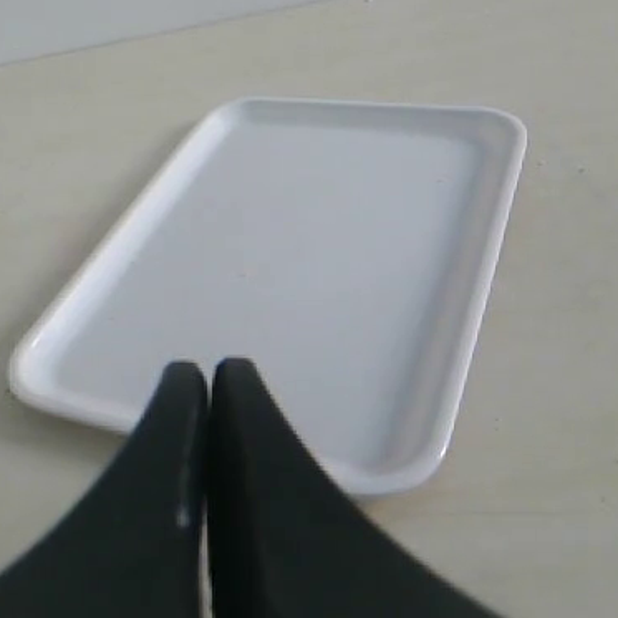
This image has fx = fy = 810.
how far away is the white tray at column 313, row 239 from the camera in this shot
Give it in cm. 42.2
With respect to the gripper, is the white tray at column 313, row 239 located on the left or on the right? right
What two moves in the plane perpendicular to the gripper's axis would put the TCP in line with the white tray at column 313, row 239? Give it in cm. right 5.6 and down 9.4
